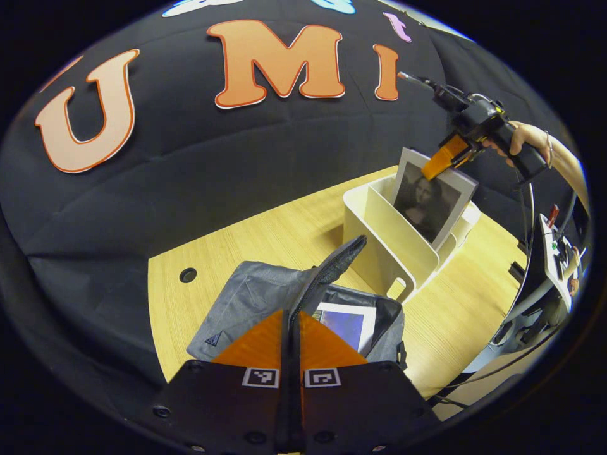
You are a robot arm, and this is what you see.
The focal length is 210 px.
**Question:** Looking at this photo, what's the depth of point (123, 173)? [m] Tell me briefly.
**Answer:** The range from the camera to point (123, 173) is 0.320 m.

**Question:** Looking at this photo, what's the depth of point (273, 297)? [m] Tell me briefly.
**Answer:** The range from the camera to point (273, 297) is 0.416 m.

**Question:** Looking at this photo, what's the depth of point (381, 110)? [m] Tell me briefly.
**Answer:** The range from the camera to point (381, 110) is 0.619 m.

**Question:** Looking at this photo, what's the depth of point (342, 203)? [m] Tell me briefly.
**Answer:** The range from the camera to point (342, 203) is 0.723 m.

**Question:** Looking at this photo, what's the depth of point (147, 318)? [m] Tell me briefly.
**Answer:** The range from the camera to point (147, 318) is 0.457 m.

**Question:** Looking at this photo, what's the depth of point (159, 275)? [m] Tell me briefly.
**Answer:** The range from the camera to point (159, 275) is 0.502 m.

